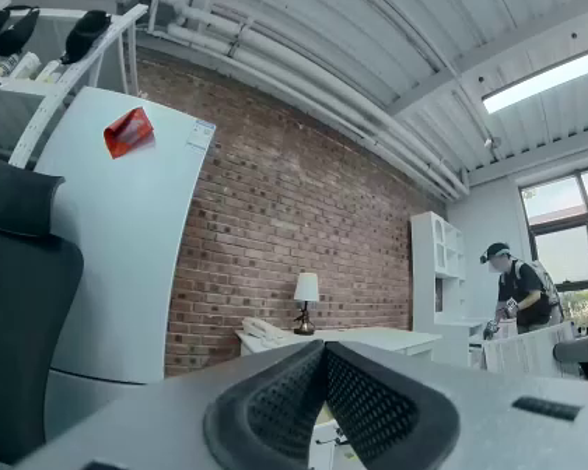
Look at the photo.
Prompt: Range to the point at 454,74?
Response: Roughly 3.9 ft.

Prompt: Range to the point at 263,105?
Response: Roughly 5.0 ft.

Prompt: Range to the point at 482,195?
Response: Roughly 7.8 ft.

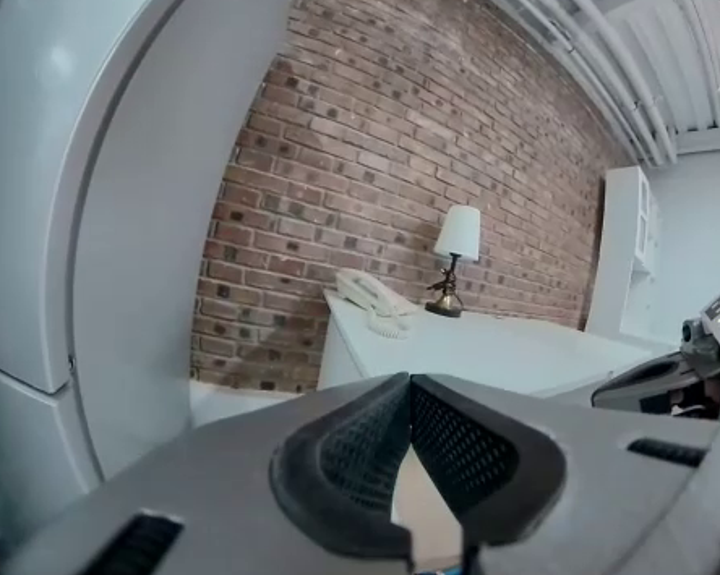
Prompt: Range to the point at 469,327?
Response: Roughly 2.2 ft.

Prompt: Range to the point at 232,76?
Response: Roughly 1.3 ft.

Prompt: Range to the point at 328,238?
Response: Roughly 2.6 ft.

